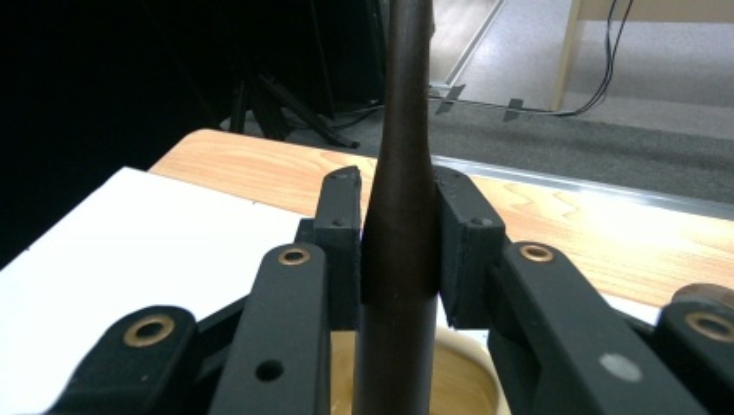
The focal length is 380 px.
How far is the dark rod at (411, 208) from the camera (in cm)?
9.4
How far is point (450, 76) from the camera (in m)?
1.67
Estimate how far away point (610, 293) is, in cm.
25.5
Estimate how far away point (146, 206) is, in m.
0.37
